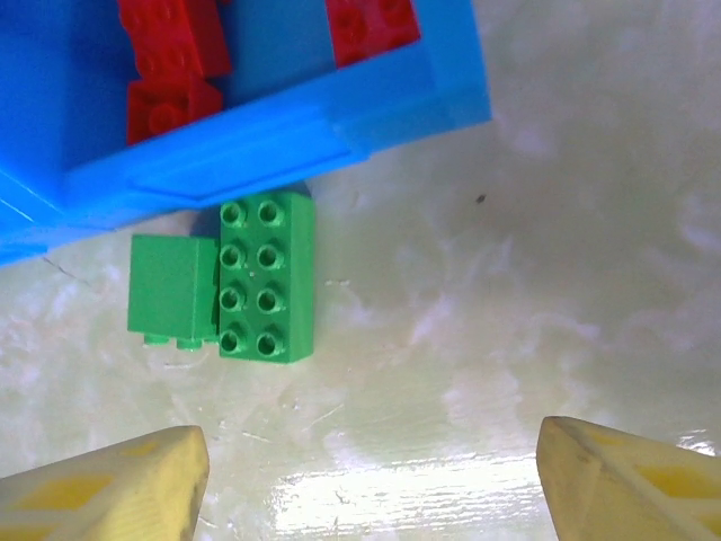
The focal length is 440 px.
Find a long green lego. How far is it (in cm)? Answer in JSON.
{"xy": [267, 276], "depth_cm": 16.4}
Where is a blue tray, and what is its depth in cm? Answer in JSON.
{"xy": [282, 124], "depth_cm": 12.7}
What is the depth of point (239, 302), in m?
0.163
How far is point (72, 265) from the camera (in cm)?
22.2
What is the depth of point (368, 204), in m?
0.172
